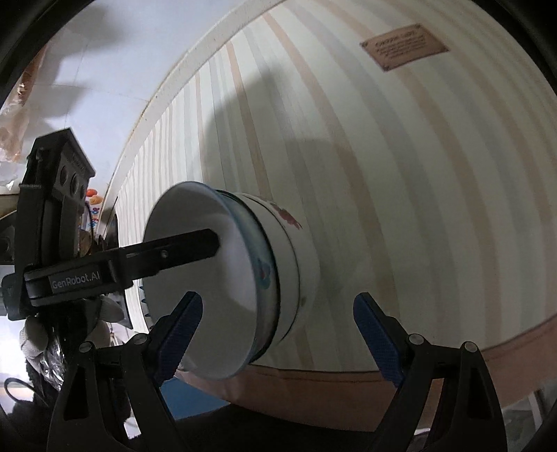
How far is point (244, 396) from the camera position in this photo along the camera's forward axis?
0.20 meters

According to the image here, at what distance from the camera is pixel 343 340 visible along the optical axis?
140mm

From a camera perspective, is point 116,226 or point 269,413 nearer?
point 269,413

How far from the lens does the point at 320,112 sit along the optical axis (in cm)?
15.2

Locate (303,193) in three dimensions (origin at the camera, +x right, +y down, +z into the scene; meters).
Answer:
(0.020, -0.032, 0.162)

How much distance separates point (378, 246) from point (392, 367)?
0.08 metres

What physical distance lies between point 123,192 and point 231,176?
0.54 m

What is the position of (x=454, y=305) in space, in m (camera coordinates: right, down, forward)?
(0.112, 0.044, 0.096)

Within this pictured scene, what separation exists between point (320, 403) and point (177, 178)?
322 mm

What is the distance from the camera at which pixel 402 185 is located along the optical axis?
119 mm

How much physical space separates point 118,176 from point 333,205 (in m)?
0.68

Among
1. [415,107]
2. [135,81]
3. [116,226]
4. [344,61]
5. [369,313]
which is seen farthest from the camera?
[116,226]

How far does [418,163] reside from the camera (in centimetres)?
11.2

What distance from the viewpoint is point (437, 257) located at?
0.11m

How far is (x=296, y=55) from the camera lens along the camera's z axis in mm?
164

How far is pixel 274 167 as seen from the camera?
177mm
